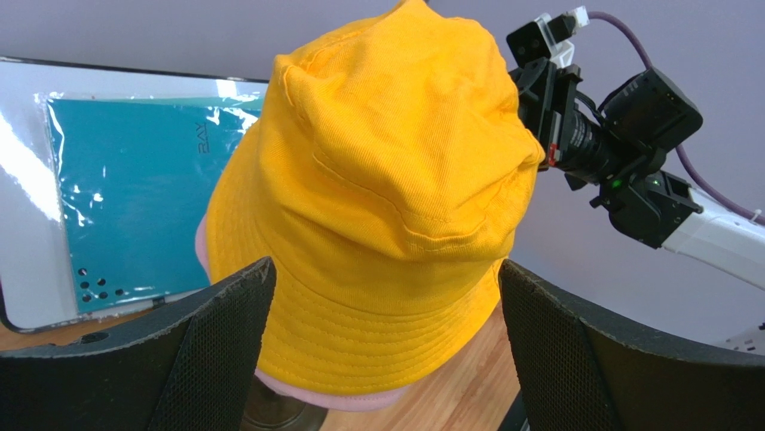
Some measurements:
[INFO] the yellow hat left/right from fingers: 0.7 in to the left
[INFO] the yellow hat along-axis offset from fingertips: 1.4 in
